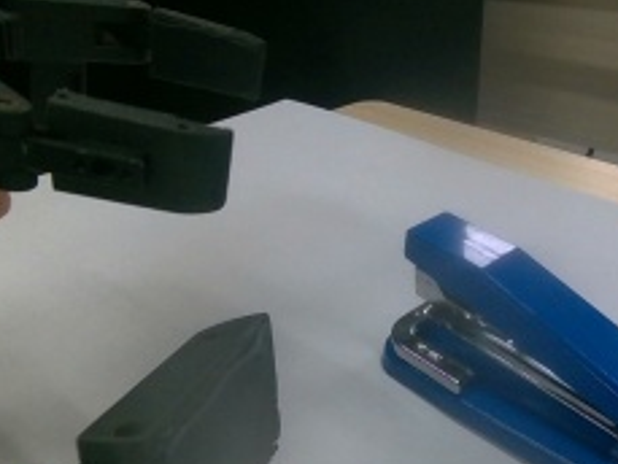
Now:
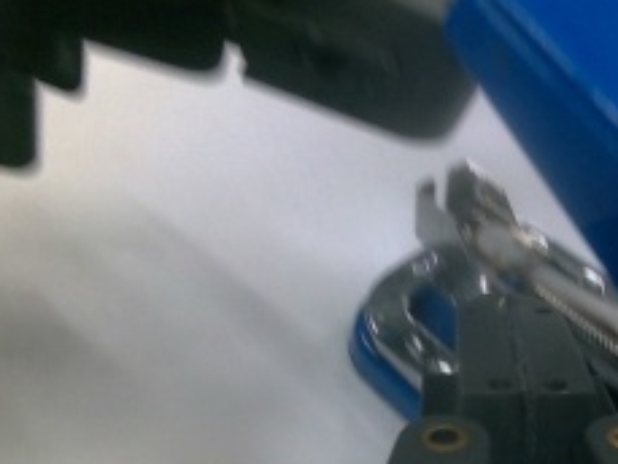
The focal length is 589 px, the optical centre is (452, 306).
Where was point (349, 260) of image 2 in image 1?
[379, 321]
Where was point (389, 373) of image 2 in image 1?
[407, 367]
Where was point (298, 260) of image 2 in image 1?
[349, 323]
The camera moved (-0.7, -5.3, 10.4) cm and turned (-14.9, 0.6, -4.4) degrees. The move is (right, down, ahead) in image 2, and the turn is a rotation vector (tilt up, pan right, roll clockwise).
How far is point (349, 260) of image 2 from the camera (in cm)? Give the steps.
In image 1: (379, 321)
Lens distortion: small
Without the rotation = (379, 321) rotated by (14.9, -0.6, 4.4) degrees = (376, 159)
Shift in y = 159 - 260 = -101 px
Pixels from centre = 159 - 306 = -147 px
Depth = (focal length × move down - pixels from centre × move ahead) / shift = (589 × (-5.3) - (-147) × 10.4) / (-101) = (-3121.7 - (-1528.8)) / (-101) = -1592.9 / (-101) = 15.8 cm
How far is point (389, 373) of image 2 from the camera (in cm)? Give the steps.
In image 1: (407, 367)
Lens distortion: small
Without the rotation = (407, 367) rotated by (14.9, -0.6, 4.4) degrees = (402, 209)
Shift in y = 209 - 373 = -164 px
Pixels from centre = 209 - 306 = -97 px
Depth = (focal length × move down - pixels from centre × move ahead) / shift = (589 × (-5.3) - (-97) × 10.4) / (-164) = (-3121.7 - (-1008.8)) / (-164) = -2112.9 / (-164) = 12.9 cm
